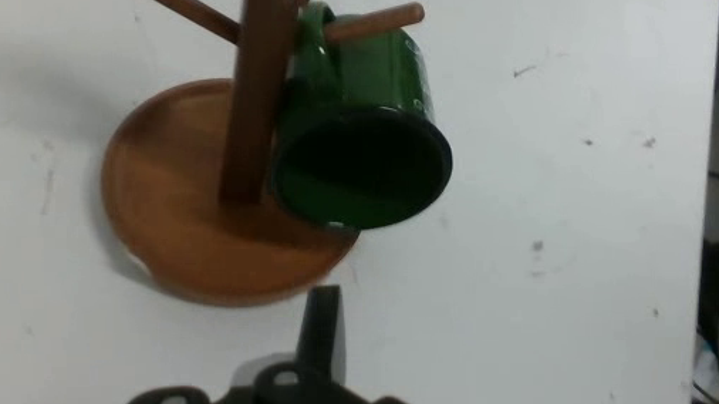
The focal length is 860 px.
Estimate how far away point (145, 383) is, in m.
0.44
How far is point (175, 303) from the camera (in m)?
0.46
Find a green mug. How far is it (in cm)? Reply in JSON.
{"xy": [361, 160], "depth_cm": 45.9}
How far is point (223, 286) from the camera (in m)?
0.45
